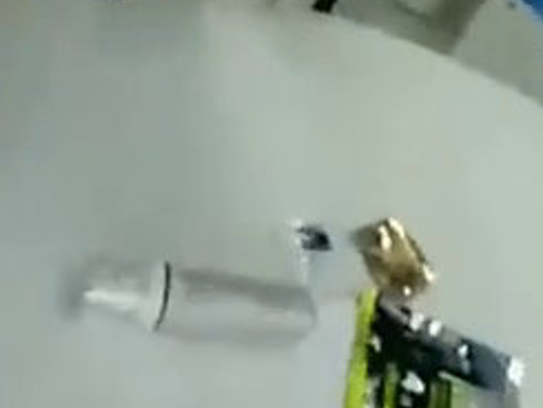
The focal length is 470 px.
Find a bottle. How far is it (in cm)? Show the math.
Position in the image: (180, 302)
Opposite edges: (80, 285), (315, 321)
Size in pixels = √((315 − 80)² + (321 − 285)²) = 238 px
Physical size ≈ 12.4 cm
Distance = focal length × physical size ÷ size in pixels = 470 × 12.4 ÷ 238 = 24.5 cm
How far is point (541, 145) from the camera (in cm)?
62.6
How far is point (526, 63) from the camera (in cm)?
195.3
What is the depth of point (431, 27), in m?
2.724
